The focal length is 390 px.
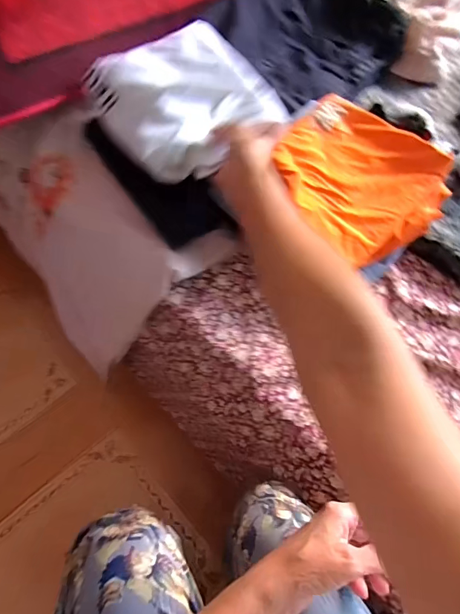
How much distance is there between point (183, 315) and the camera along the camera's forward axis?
1.612ft

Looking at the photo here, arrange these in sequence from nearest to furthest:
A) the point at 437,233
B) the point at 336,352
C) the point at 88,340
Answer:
the point at 336,352 < the point at 437,233 < the point at 88,340

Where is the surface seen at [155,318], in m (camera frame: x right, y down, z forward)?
(-0.100, 0.015, 0.523)

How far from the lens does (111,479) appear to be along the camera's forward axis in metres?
0.778

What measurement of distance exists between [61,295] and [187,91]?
0.345m

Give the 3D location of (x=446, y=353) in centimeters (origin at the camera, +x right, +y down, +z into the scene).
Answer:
(27.7, 5.9, 49.8)

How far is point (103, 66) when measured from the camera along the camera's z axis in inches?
20.20

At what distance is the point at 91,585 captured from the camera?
0.314m

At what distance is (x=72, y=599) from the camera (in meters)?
0.322

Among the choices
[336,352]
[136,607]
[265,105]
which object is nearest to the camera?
[336,352]

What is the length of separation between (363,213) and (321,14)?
436 mm

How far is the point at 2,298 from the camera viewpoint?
39.03 inches

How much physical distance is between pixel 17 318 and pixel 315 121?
34.91 inches

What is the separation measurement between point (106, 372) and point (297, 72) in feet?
1.889

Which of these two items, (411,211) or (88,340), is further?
(88,340)

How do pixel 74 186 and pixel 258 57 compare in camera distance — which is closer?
pixel 74 186

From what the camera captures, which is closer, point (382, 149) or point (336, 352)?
point (336, 352)

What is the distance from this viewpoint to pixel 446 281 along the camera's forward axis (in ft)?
1.774

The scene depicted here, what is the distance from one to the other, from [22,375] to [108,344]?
614 mm

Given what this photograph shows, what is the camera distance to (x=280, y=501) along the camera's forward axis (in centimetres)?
41.6

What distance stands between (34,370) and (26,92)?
0.768 meters

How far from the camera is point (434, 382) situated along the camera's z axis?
0.483 meters

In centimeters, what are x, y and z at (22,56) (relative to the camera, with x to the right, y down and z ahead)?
(-26.2, -31.6, 49.0)
